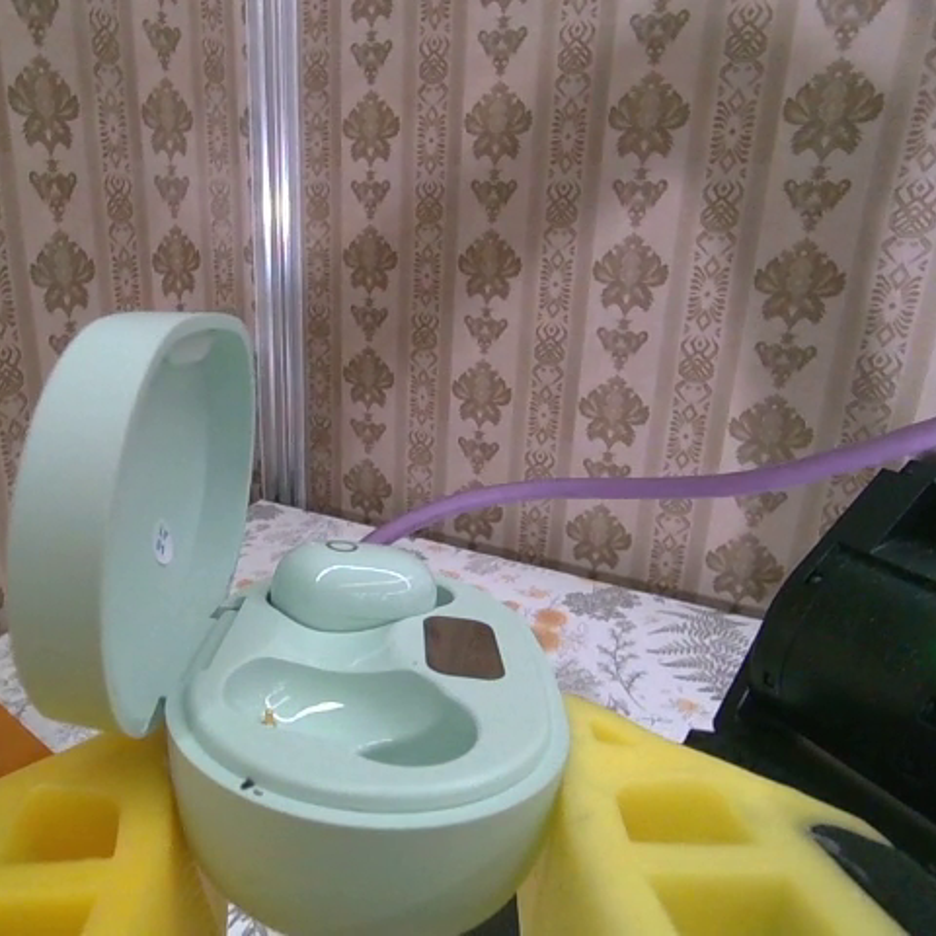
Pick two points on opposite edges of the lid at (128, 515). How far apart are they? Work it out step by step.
True size ≈ 3.7 cm
Edge pixels: (98, 729), (158, 312)
Size in the image = √((158 - 98)² + (729 - 312)²) = 421 px
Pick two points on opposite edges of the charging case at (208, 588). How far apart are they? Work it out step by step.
True size ≈ 5.9 cm
Edge pixels: (38, 410), (506, 901)
Size in the image = √((506 - 38)² + (901 - 410)²) = 678 px
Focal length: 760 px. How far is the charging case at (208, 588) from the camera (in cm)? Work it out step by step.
Depth = focal length × true size / size in the image = 760 × 5.9 / 678 = 6.6 cm
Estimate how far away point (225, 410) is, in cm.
10.1
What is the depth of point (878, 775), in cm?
17.2
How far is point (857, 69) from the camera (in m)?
0.59
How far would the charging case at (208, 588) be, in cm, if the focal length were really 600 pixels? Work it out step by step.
Depth = focal length × true size / size in the image = 600 × 5.9 / 678 = 5.2 cm
